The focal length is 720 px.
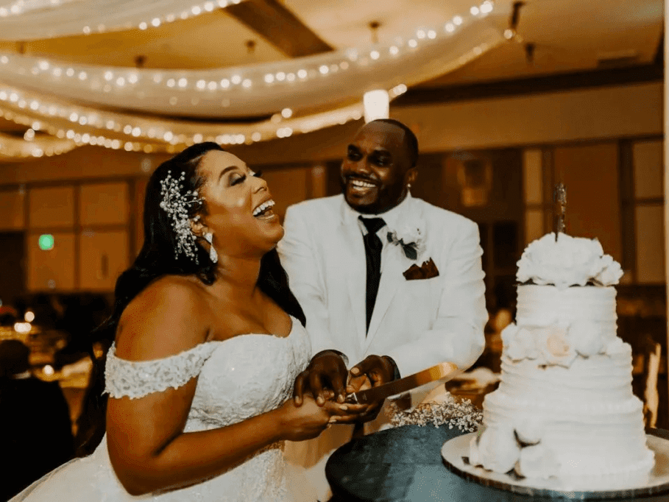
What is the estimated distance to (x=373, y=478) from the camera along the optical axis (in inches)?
64.2

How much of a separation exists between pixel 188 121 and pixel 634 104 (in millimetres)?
5462

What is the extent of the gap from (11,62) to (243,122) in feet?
17.2

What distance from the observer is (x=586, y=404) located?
5.25 ft

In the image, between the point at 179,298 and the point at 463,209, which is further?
the point at 463,209

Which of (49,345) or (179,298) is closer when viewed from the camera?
(179,298)

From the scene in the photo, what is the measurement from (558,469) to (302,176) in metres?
8.29

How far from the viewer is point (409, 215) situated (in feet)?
8.67

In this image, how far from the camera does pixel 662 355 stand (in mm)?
6958

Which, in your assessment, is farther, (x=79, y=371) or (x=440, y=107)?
(x=440, y=107)

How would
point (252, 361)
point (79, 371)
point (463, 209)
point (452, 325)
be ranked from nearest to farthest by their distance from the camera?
1. point (252, 361)
2. point (452, 325)
3. point (79, 371)
4. point (463, 209)

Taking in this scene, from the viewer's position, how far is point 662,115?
315 inches

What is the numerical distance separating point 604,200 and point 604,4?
2.82 meters

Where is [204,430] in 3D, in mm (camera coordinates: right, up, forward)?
(-338, -468, 1863)

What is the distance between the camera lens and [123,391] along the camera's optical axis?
66.8 inches

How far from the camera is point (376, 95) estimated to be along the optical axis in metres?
3.03

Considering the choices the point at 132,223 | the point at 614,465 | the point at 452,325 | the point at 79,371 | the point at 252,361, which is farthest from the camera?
the point at 132,223

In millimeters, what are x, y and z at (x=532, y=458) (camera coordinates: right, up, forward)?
(426, -447, 1546)

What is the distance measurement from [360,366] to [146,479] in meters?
0.67

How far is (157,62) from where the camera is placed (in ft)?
24.1

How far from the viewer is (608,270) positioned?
1649 mm

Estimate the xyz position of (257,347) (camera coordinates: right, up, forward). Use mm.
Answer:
(-204, -256, 1905)

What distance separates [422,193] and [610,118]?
233 cm
